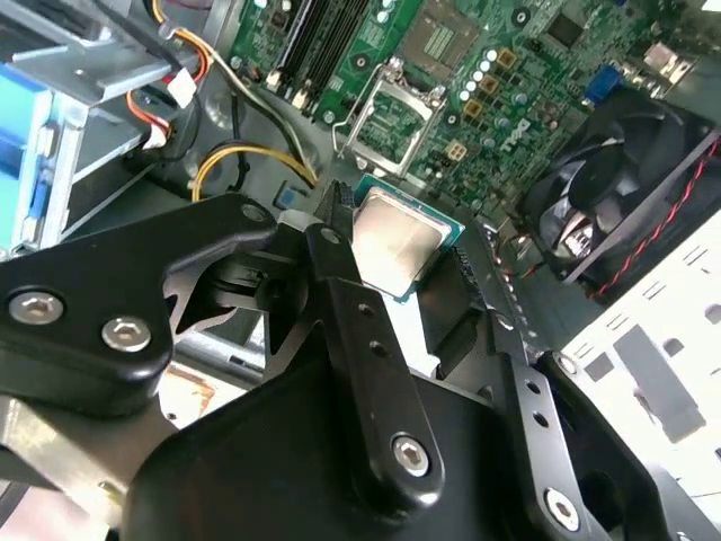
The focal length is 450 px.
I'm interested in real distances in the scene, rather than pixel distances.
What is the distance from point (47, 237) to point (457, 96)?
26.0cm

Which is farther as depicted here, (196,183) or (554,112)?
(554,112)

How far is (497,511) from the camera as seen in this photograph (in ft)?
0.233

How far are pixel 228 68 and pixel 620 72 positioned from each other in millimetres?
261

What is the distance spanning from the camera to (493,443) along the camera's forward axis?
84 millimetres

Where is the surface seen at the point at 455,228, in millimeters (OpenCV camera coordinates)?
(32, -13, 149)

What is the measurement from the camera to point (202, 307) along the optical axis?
4.06 inches

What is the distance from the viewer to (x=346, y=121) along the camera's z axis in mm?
318

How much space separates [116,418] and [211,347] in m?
0.181

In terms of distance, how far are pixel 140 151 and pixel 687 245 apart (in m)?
0.305

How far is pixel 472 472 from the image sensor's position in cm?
7.5

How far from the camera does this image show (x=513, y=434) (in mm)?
81

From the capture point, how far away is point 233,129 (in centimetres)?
33.6

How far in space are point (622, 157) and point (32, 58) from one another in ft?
0.903

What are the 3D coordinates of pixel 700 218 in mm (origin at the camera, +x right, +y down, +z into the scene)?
(146, -21, 189)

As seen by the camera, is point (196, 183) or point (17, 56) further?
point (196, 183)

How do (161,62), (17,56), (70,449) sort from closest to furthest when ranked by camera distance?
(70,449) < (17,56) < (161,62)

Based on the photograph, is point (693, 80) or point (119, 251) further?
point (693, 80)

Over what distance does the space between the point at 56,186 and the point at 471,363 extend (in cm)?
19.3

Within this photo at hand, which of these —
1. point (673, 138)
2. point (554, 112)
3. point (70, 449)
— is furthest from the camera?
point (554, 112)

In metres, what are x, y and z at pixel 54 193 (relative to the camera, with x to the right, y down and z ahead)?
(-0.137, -0.033, 0.199)

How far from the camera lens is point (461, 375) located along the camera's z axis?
0.116 meters

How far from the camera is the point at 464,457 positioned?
7.8 cm
